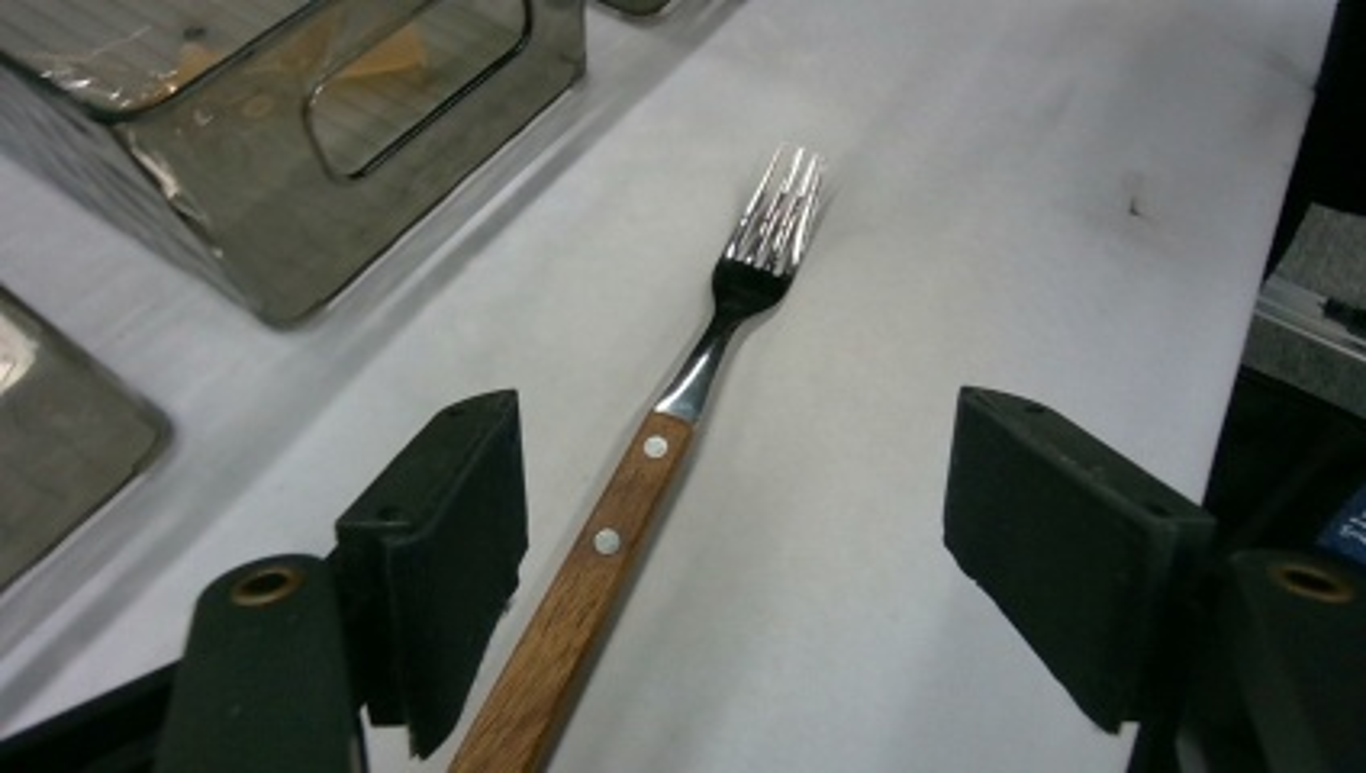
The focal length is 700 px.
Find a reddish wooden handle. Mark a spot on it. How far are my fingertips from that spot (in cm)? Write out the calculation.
Where the fingertips would meet: pixel (742, 433), depth ~ 11.4 cm
Reddish wooden handle: pixel (529, 703), depth ~ 15.0 cm
Ahead = object depth - fingertip depth = 15.0 - 11.4 = 3.6 cm
Right of the fingertips ~ -4.2 cm
Down from the fingertips ~ 6.1 cm
Straight-line distance = sqrt(ahead**2 + right**2 + down**2) = sqrt(3.6**2 + (-4.2)**2 + 6.1**2) = 8.2 cm
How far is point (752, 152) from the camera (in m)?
0.251
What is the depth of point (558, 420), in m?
0.194
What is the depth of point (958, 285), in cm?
22.6
